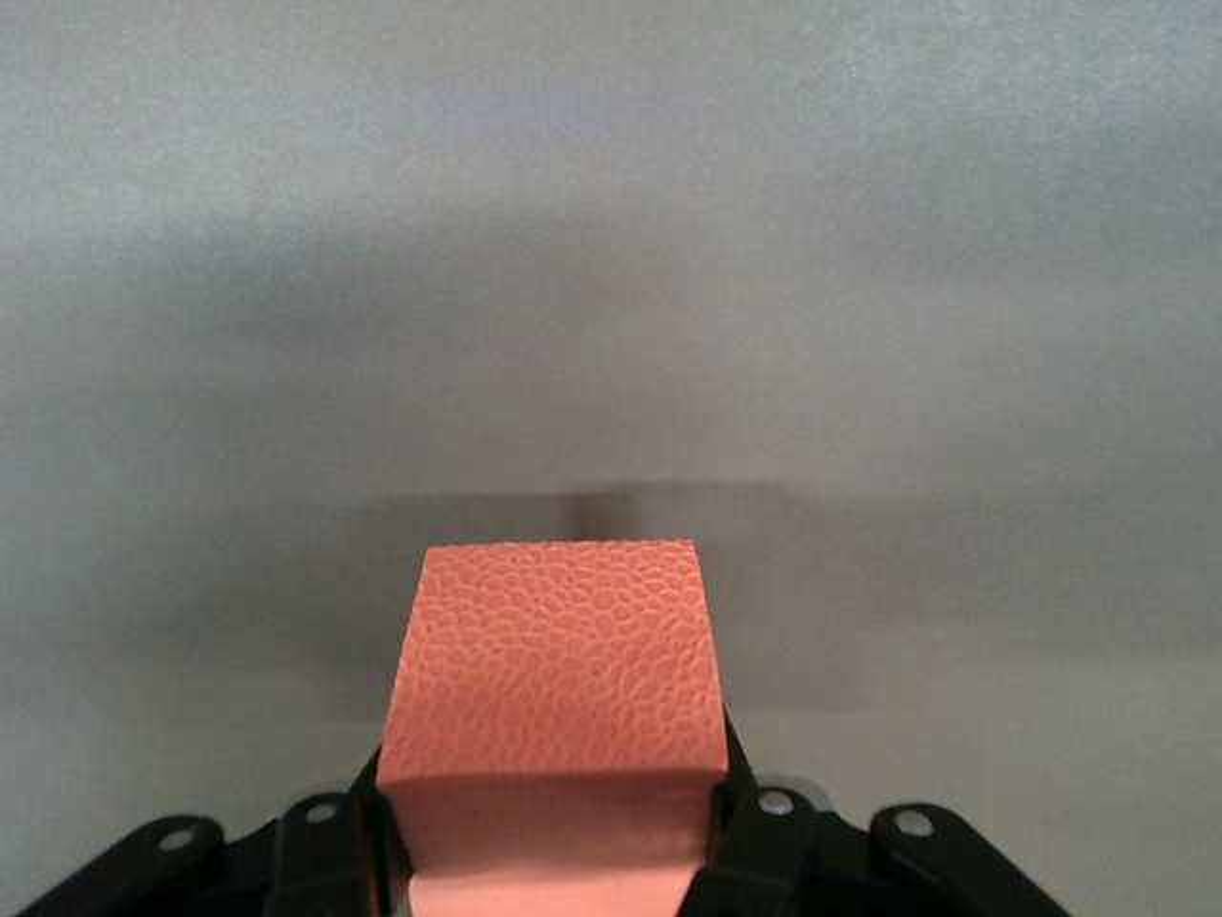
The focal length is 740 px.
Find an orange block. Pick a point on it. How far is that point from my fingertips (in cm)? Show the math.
Where the fingertips would meet: pixel (566, 730), depth ≈ 16.4 cm
Orange block: pixel (554, 763), depth ≈ 11.3 cm
Forward = object depth - fingertip depth = 11.3 - 16.4 = -5.1 cm
Right of the fingertips ≈ 0.1 cm
Down from the fingertips ≈ -1.3 cm
Distance = √(forward² + right² + down²) = √((-5.1)² + 0.1² + (-1.3)²) = 5.3 cm
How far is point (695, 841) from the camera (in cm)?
12.4
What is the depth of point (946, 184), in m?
0.17
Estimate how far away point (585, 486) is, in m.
0.21
